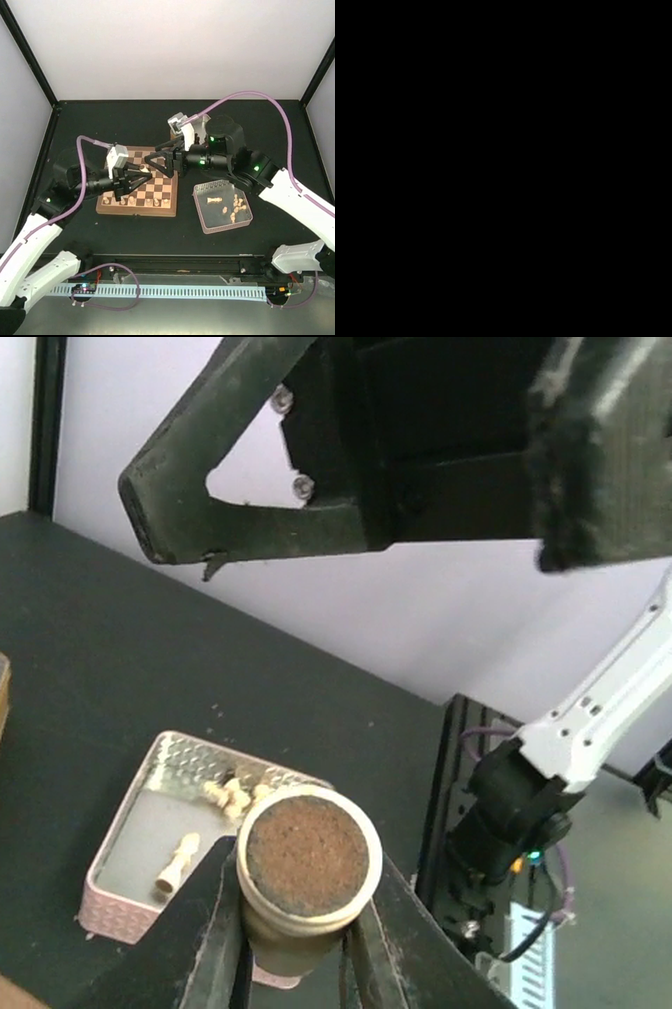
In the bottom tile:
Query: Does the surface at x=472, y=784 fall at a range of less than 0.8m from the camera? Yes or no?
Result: Yes.
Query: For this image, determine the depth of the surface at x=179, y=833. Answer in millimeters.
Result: 466mm.
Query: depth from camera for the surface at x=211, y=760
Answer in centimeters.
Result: 50.6cm.
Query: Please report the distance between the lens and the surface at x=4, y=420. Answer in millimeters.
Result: 729mm.
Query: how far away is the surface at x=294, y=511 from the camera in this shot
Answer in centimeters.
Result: 11.2cm.
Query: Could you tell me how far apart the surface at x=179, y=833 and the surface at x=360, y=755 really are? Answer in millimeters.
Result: 245mm.
